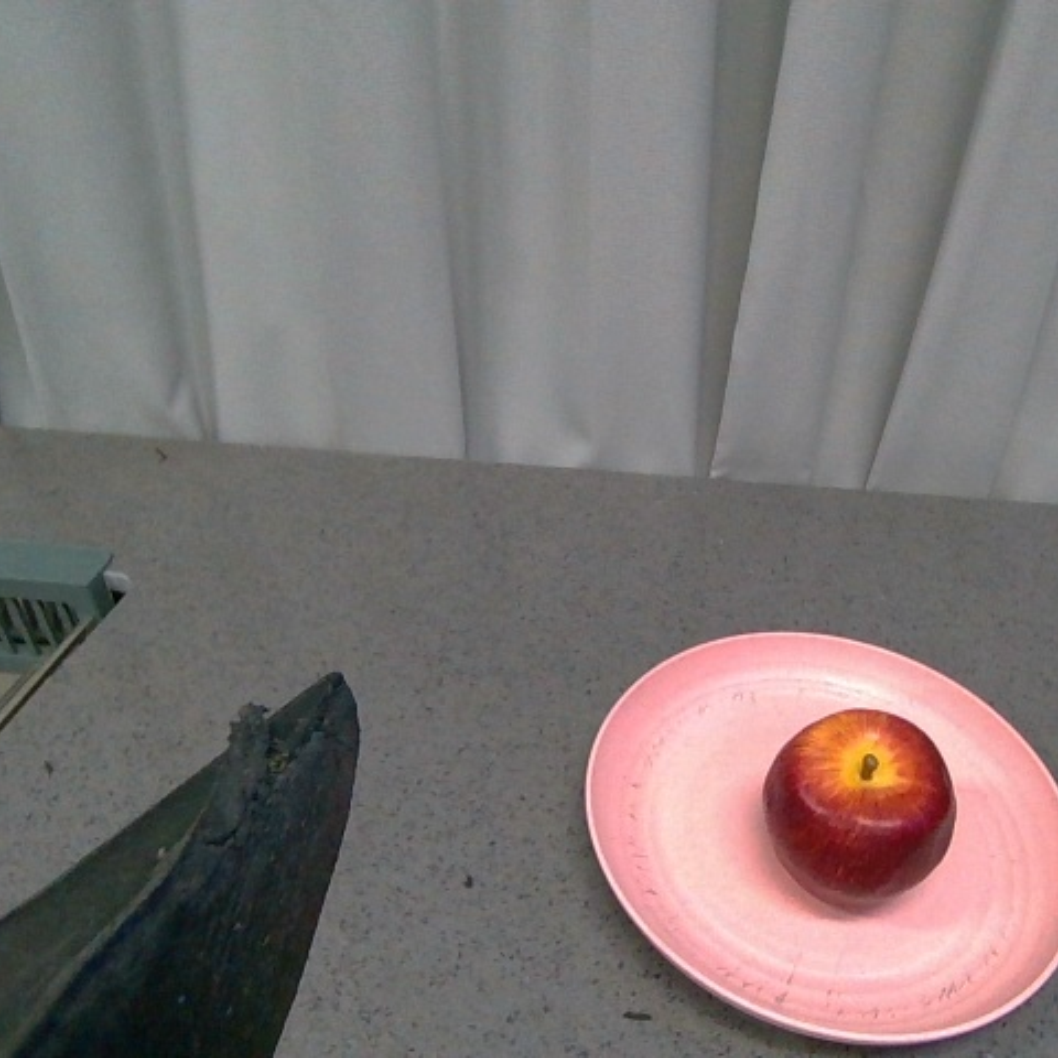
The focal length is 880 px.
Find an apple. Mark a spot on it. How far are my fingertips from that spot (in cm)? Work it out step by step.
Where the fingertips would meet: at (722, 701), depth ≈ 10.2 cm
Apple: at (858, 792), depth ≈ 35.7 cm
Forward = object depth - fingertip depth = 35.7 - 10.2 = 25.5 cm
Right of the fingertips ≈ 8.1 cm
Down from the fingertips ≈ 8.4 cm
Total distance = sqrt(forward^2 + right^2 + down^2) = sqrt(25.5^2 + 8.1^2 + 8.4^2) = 28.0 cm
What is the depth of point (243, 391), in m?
0.713
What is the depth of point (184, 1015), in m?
0.068
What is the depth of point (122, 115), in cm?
60.7
